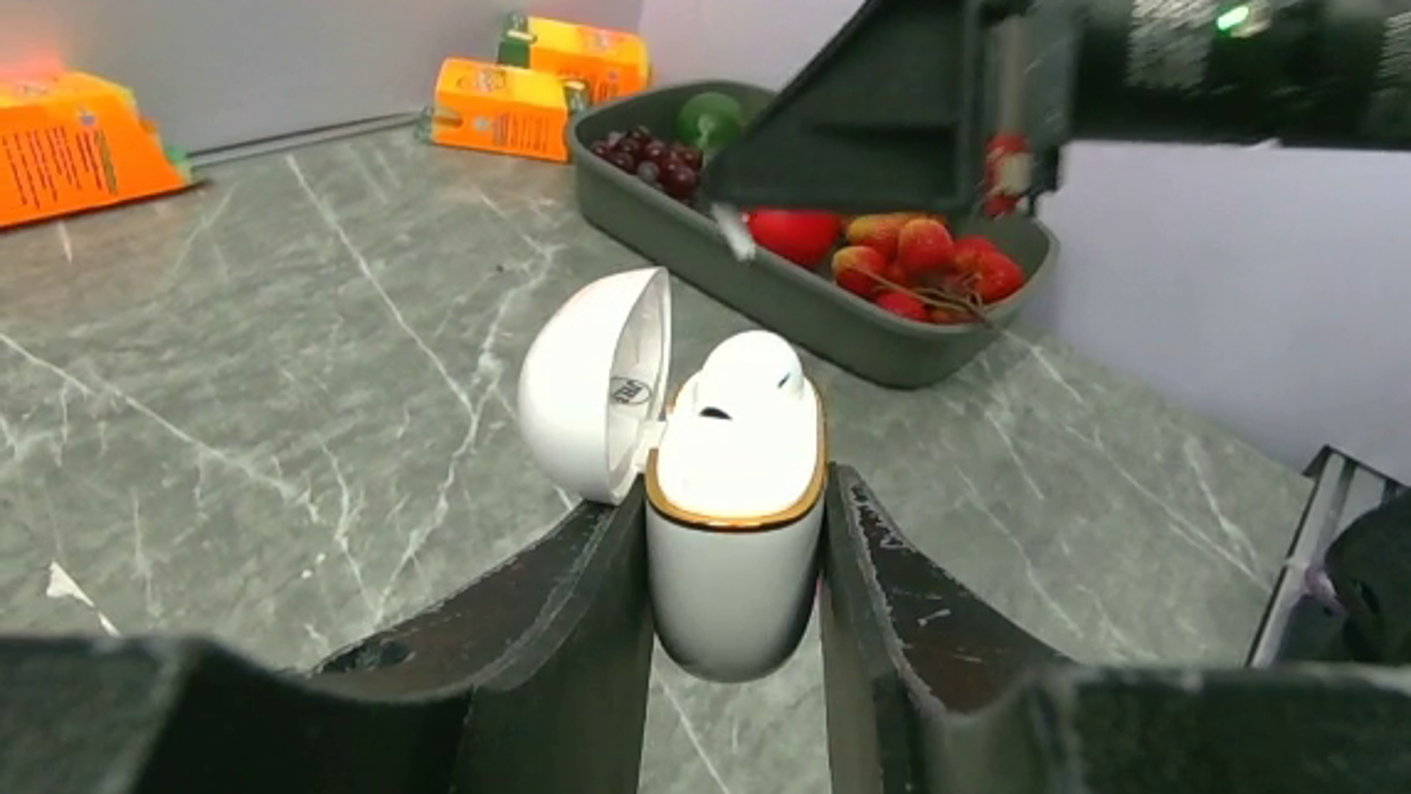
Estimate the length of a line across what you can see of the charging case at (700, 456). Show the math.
Real size ≈ 5.1 cm
Opposite edges: (585, 290), (808, 613)
Size in pixels = √((808 - 585)² + (613 - 290)²) = 393 px
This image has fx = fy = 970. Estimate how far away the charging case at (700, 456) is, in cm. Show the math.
Distance from the camera = focal length × real size / size in pixels = 970 × 5.1 / 393 = 12.6 cm
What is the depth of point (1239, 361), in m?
0.74
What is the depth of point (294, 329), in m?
0.55
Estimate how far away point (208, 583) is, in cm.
40.9
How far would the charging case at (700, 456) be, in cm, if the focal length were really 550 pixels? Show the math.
Distance from the camera = focal length × real size / size in pixels = 550 × 5.1 / 393 = 7.1 cm
